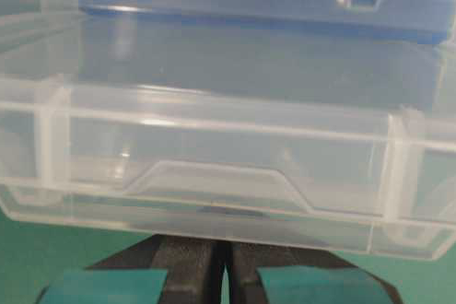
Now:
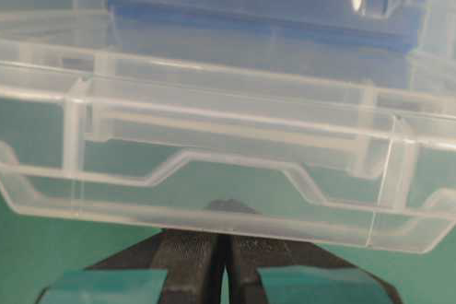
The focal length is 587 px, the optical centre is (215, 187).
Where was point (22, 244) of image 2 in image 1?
[6, 278]
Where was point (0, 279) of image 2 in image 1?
out of view
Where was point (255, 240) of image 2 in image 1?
moved
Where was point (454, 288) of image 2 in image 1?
out of view
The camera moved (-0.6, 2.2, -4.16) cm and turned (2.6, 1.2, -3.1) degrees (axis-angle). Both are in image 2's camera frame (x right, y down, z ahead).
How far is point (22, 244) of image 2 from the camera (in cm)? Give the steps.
In image 1: (6, 278)
Lens distortion: small
Corrected for the turn = (6, 278) rotated by (-2.6, -1.2, 3.1) degrees = (-15, 294)
Shift in y = 294 - 244 = 50 px
Pixels from centre = 294 - 187 = 107 px
Depth = (focal length * move down - pixels from centre * move ahead) / shift = (587 * 2.2 - 107 * (-4.16)) / 50 = (1291.4 - (-445.12)) / 50 = 1736.52 / 50 = 34.7 cm
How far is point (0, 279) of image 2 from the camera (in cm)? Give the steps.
In image 1: out of view, so can't triangulate
Estimated depth: about 35.4 cm
